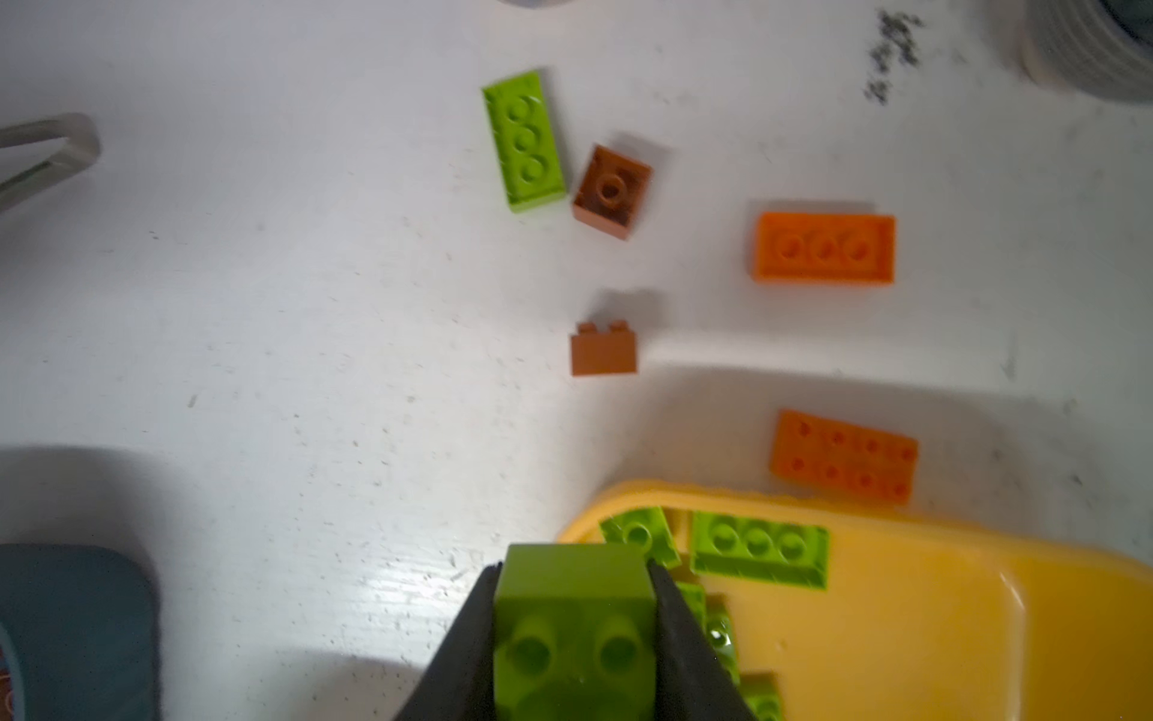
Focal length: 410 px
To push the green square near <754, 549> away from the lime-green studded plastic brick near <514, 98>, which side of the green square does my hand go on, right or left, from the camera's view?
left
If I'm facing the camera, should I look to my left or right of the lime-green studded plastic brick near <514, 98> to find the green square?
left
